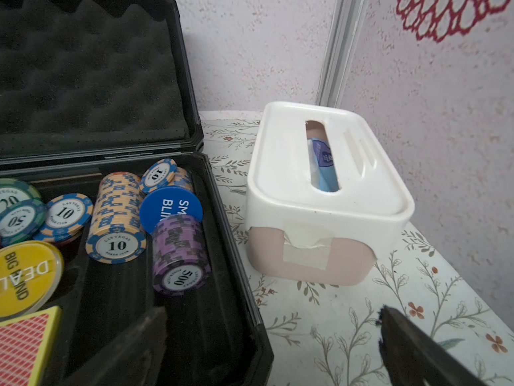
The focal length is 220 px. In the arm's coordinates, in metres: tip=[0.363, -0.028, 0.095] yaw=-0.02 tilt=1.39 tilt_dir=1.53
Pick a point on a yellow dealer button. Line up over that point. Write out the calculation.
Yellow dealer button: at (12, 283)
Where the gripper would land: (269, 357)
Error right in the image ≈ -0.171 m
Error up in the image ≈ 0.038 m
Image right, in the arm's axes = (cos(yaw), sin(yaw)) = (cos(-0.02), sin(-0.02)) = (1.000, -0.020)
Image up, in the arm's axes = (-sin(yaw), cos(yaw)) = (0.020, 1.000)
Move = error right * image right + error up * image up = -0.171 * (1.000, -0.020) + 0.038 * (0.020, 1.000) = (-0.170, 0.041) m
Goal = tip + move = (0.363, -0.028) + (-0.170, 0.041) = (0.193, 0.013) m
Distance to move = sqrt((-0.170)^2 + 0.041^2) = 0.175 m
Lined up already (within 0.02 m)? 0.175 >= 0.02, so no
